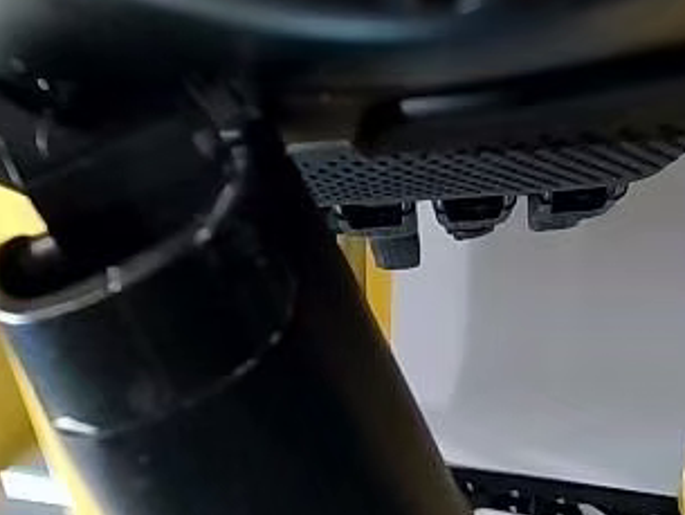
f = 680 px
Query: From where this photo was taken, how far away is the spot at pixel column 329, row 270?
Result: Depth: 2.4 in.
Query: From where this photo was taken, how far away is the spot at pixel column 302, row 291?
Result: Depth: 2.3 in.
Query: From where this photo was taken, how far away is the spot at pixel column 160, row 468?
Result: Depth: 2.3 in.
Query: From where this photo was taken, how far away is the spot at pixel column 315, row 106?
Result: Depth: 2.5 in.
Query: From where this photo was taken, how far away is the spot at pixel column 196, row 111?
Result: Depth: 2.3 in.
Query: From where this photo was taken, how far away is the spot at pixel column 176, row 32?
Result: Depth: 2.1 in.
